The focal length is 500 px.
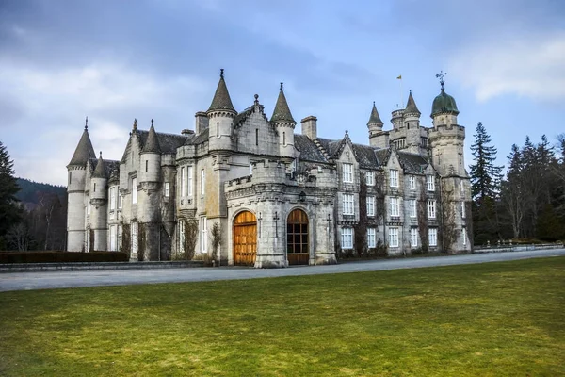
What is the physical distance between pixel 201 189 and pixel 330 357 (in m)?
29.8

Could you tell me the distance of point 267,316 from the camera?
33.6 feet

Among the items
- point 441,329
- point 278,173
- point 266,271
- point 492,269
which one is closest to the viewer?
point 441,329

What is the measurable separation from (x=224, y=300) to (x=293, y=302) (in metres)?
1.80

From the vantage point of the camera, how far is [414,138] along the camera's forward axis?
64.1m

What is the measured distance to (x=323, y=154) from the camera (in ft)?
141

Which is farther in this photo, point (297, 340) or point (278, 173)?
point (278, 173)

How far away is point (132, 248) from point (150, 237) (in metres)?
3.59

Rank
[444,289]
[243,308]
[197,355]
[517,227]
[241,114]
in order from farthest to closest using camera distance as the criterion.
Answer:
[517,227], [241,114], [444,289], [243,308], [197,355]

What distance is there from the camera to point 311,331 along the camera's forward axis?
342 inches

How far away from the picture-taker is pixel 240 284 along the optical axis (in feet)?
55.8

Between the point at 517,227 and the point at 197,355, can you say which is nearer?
the point at 197,355

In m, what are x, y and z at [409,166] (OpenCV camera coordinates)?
(12.32, -2.15, 49.06)

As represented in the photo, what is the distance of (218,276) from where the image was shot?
21.2 m

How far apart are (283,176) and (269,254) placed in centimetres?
477

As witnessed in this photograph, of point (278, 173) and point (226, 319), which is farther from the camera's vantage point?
point (278, 173)

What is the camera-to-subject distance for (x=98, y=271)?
26375mm

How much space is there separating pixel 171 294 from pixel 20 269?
52.5 feet

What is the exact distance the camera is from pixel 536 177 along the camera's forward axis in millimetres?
72562

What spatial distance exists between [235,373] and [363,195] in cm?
3864

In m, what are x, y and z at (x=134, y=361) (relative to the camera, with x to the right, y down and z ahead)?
(-2.03, 2.36, 6.90)

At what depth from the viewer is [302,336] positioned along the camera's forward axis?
27.0 ft

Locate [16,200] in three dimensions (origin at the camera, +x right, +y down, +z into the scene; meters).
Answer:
(-30.17, 1.33, 57.19)
